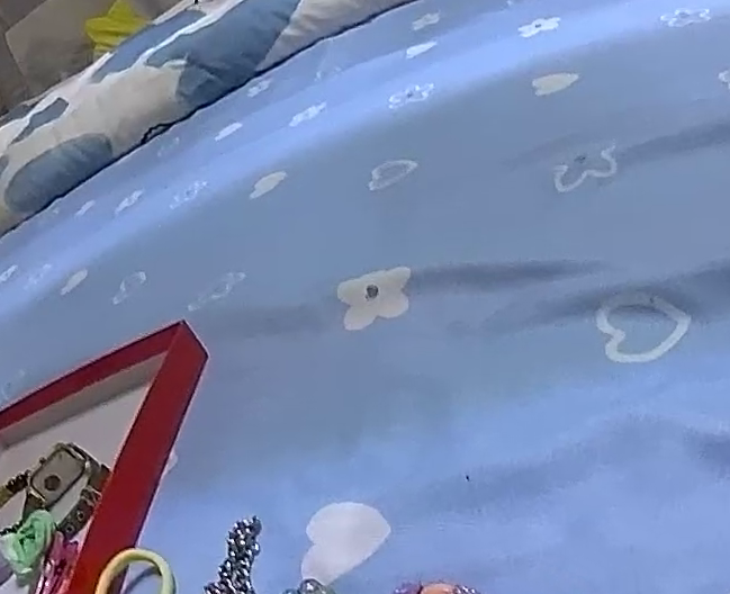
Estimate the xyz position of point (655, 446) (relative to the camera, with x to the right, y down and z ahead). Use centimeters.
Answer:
(9.0, 4.4, 19.8)

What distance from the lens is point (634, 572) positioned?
0.543 feet

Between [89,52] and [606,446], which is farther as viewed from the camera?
[89,52]

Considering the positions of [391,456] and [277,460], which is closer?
[391,456]

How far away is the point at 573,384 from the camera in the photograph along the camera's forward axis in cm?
24.2

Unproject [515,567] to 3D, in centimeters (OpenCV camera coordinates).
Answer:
(4.4, 7.8, 18.8)

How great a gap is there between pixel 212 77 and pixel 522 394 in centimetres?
87.7

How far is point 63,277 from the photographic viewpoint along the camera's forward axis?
70.5 cm

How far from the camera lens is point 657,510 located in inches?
7.02

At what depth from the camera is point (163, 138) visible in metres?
0.97

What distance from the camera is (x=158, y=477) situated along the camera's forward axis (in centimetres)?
32.0

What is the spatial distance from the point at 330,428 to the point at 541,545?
122mm

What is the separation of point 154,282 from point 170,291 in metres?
0.04

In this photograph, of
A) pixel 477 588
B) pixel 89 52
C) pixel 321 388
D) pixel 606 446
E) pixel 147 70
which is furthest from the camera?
pixel 89 52

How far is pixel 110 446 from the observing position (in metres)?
0.38

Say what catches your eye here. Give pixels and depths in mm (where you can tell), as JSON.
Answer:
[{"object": "yellow hair tie", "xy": [135, 593]}, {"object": "red-rimmed tray", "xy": [169, 411], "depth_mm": 349}]

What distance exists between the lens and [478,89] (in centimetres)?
53.0

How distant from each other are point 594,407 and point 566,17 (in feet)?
1.61
